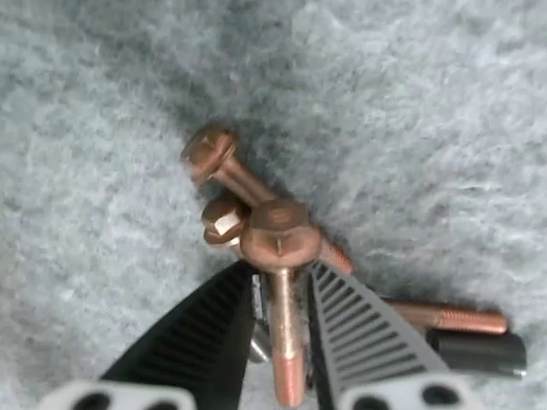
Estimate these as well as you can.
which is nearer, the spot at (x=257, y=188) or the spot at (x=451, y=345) the spot at (x=257, y=188)
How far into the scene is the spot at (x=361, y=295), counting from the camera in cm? 10.6 cm
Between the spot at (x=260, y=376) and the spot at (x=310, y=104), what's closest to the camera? the spot at (x=310, y=104)
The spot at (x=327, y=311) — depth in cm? 10.2 cm
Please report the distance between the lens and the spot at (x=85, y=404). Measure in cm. 7.4 cm
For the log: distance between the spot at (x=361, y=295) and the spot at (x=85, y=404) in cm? 6.3 cm
